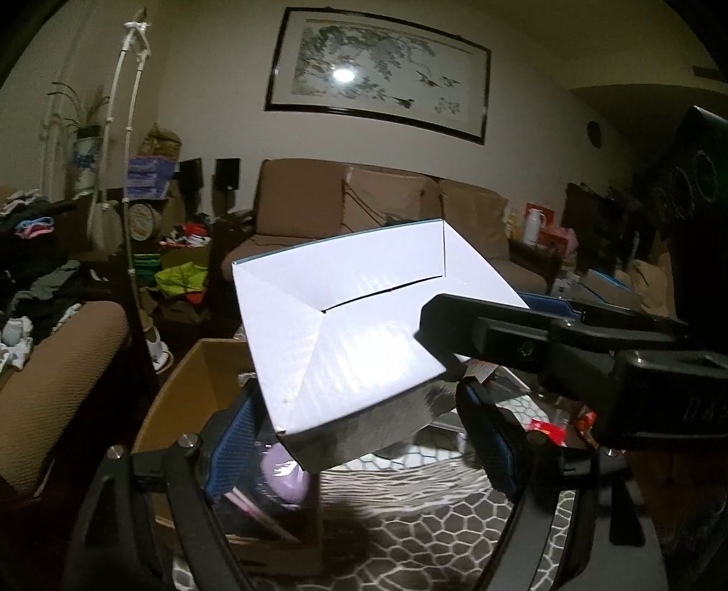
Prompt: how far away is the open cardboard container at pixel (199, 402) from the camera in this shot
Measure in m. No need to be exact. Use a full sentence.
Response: The open cardboard container at pixel (199, 402) sits about 0.36 m away.

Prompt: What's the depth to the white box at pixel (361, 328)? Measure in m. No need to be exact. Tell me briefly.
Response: The depth is 0.09 m.

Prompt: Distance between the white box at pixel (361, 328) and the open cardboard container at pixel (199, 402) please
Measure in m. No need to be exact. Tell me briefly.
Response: Roughly 0.39 m.

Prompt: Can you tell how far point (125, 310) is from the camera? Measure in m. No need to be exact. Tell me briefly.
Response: Maybe 0.70 m.

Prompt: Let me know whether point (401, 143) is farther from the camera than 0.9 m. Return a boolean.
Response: True

